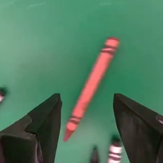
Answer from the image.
[INFO] the thin brownish-red crayon at pixel x=91, y=83 lateral displacement: 0.6 cm to the right
[INFO] tool tip to the thin brownish-red crayon at pixel x=91, y=83 along axis: 3.2 cm
